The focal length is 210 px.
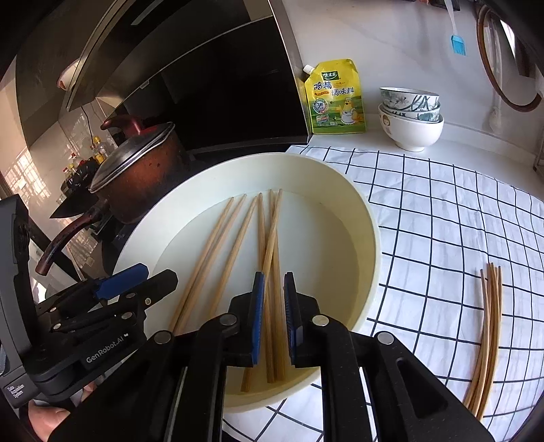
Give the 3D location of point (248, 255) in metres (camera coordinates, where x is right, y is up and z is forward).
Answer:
(-0.028, -0.027, 0.232)

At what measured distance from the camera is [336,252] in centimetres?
20.4

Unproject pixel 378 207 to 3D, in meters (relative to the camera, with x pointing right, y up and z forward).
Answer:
(0.142, 0.032, 0.254)

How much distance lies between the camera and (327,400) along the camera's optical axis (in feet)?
0.14

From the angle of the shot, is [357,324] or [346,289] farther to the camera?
[346,289]

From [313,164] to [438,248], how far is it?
181 millimetres

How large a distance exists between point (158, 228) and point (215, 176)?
0.11m

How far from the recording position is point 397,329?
156mm

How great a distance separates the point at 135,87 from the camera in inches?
17.53

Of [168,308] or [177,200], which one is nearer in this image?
[168,308]

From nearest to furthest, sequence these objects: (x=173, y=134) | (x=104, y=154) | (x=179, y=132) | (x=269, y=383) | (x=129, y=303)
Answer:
(x=129, y=303)
(x=269, y=383)
(x=173, y=134)
(x=179, y=132)
(x=104, y=154)

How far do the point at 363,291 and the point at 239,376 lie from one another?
125 millimetres

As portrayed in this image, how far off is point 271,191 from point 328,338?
0.792 feet

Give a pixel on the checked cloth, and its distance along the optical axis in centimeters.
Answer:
[442, 221], 20.9 centimeters

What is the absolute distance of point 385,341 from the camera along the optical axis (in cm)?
6.2

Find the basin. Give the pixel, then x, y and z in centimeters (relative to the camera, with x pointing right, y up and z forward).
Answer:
[374, 238], at (7.3, -0.5, 13.8)

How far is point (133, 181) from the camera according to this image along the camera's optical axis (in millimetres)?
245

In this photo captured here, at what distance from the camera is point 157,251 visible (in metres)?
0.27

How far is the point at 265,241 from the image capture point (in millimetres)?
238
